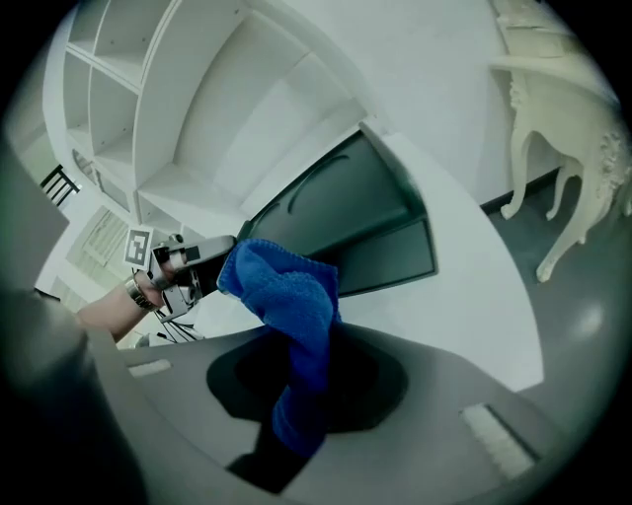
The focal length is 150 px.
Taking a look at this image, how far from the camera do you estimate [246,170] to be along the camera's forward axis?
56.4cm

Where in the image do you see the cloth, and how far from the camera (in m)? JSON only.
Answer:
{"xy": [288, 295], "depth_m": 0.081}

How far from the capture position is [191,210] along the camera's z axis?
528 millimetres

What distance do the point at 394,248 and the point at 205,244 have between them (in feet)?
0.78

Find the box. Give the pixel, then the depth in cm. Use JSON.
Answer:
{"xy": [351, 210], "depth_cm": 8.6}

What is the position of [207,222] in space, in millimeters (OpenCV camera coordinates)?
(-479, -119, 578)

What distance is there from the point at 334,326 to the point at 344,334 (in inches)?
0.43

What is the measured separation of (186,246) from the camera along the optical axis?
17.9cm

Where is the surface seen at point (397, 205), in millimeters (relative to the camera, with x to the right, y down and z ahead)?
(38, -20, 63)

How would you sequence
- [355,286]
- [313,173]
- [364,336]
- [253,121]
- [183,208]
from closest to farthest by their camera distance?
[364,336] < [355,286] < [313,173] < [253,121] < [183,208]

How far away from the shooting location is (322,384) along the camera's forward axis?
0.257 ft

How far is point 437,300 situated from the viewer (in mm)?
83

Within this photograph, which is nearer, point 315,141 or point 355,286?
point 355,286

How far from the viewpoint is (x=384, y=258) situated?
3.41 inches

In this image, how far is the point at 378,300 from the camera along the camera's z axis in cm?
11.5

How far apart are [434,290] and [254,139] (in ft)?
2.15

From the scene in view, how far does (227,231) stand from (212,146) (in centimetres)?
38.0

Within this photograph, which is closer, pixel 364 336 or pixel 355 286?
pixel 364 336

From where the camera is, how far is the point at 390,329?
9.7 centimetres
